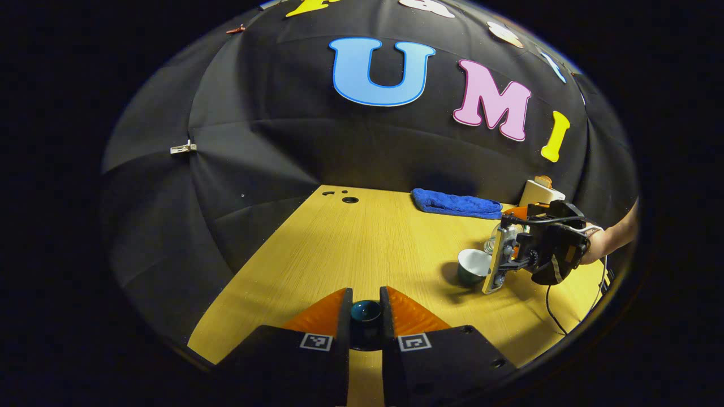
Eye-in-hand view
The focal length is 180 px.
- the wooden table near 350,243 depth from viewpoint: 0.403 meters.
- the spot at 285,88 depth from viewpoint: 0.442 meters.
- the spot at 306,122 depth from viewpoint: 0.541 meters.
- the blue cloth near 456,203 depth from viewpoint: 0.636 meters.
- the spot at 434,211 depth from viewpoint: 0.580 meters.
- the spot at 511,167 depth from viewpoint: 0.577 meters.
